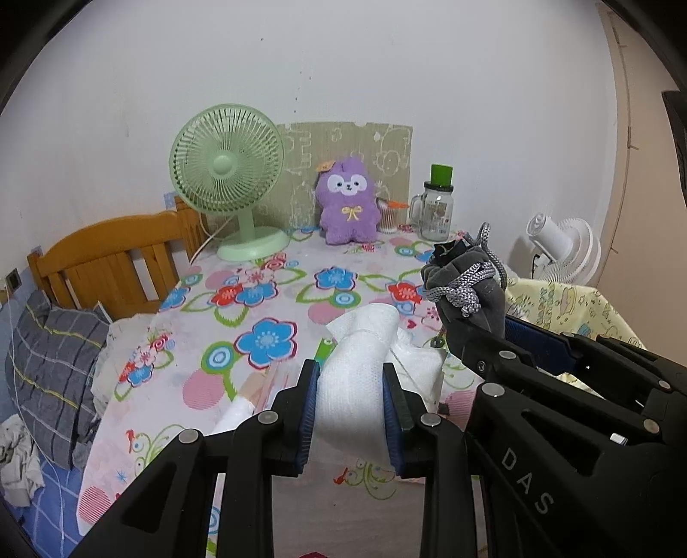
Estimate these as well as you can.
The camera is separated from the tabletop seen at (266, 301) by 40.7 cm.
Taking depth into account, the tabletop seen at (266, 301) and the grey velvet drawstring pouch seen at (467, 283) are 34.2 cm apart.
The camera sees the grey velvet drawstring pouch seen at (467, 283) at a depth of 12.0 cm.
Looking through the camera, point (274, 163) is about 42.2 cm away.
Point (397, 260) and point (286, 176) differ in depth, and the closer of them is point (397, 260).
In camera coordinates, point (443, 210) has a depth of 57.4 cm.
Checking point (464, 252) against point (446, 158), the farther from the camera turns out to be point (446, 158).
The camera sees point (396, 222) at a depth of 65.3 cm.
